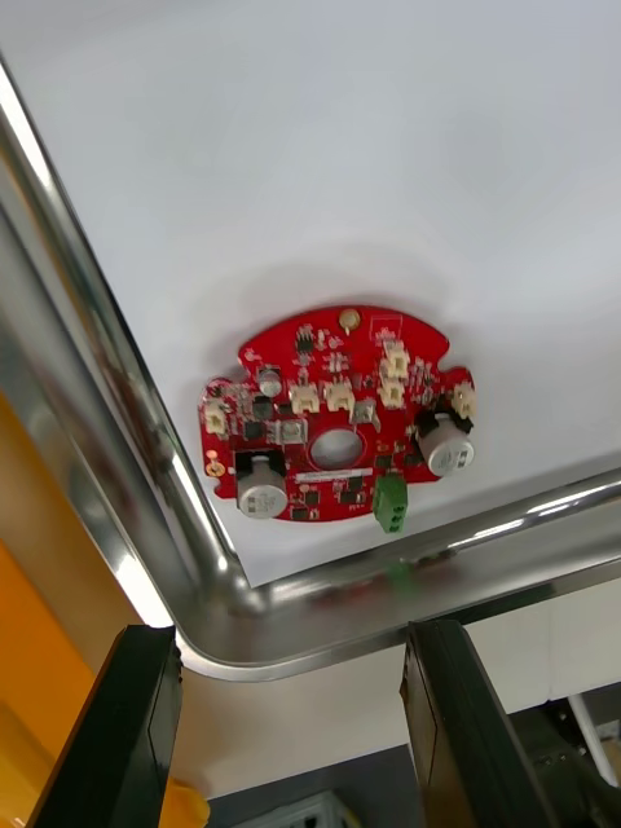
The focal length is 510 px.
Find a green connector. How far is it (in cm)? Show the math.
Position in the image: (391, 496)
Endpoints: (390, 474), (390, 532)
Size in the image = 532 − 474 = 58 px
Physical size ≈ 2.1 cm
Depth = focal length × physical size ÷ size in the image = 510 × 2.1 ÷ 58 = 18.5 cm
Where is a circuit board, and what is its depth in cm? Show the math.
Position in the image: (375, 378)
Endpoints: (199, 413), (422, 413)
Size in the image = 422 − 199 = 223 px
Physical size ≈ 7.3 cm
Depth = focal length × physical size ÷ size in the image = 510 × 7.3 ÷ 223 = 16.7 cm
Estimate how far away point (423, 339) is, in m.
0.155
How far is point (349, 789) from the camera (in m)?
1.367
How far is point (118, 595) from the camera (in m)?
0.205
